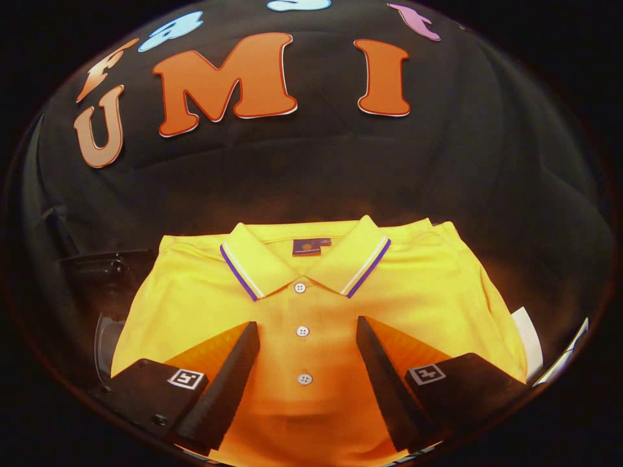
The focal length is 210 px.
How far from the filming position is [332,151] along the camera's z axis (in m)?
0.565

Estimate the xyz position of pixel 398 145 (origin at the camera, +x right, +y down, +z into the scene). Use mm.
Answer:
(277, -319, 564)

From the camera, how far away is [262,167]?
0.578m

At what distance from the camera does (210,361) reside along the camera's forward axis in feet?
0.273

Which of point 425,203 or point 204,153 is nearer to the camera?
point 204,153

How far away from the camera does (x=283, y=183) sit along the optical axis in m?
0.618

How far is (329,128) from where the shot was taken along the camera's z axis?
51.8 centimetres

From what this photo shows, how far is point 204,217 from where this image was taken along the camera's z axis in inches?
25.81

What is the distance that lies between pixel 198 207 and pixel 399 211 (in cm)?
71.1

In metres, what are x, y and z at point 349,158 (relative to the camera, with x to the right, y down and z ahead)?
(0.114, -0.257, 0.582)

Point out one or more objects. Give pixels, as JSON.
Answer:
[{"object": "folded yellow polo shirt", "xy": [425, 285]}]

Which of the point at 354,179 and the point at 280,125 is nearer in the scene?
the point at 280,125

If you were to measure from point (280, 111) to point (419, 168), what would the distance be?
0.495m

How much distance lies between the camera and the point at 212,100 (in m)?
0.403

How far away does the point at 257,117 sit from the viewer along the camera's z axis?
0.461 m

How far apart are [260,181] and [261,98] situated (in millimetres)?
295

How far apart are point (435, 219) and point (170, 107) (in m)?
1.064
